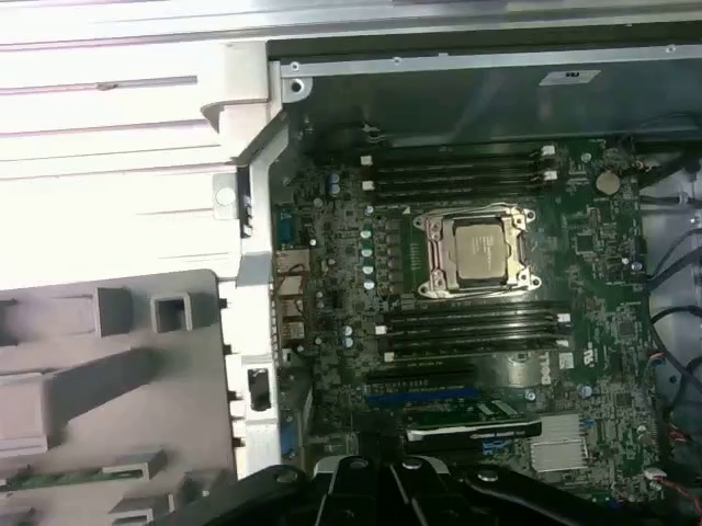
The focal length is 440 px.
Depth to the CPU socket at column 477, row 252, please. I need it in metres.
0.352 metres
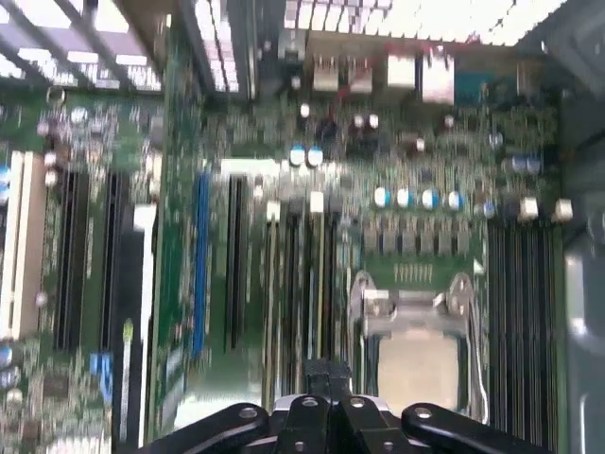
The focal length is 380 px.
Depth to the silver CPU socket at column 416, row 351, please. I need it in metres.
0.195 metres
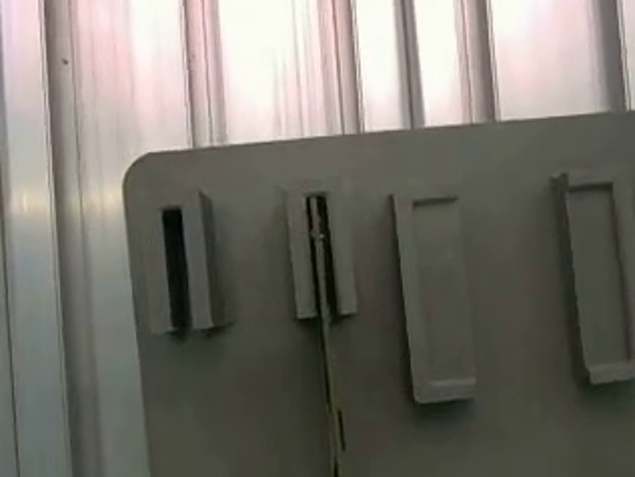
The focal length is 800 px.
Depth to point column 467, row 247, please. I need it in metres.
0.220 metres
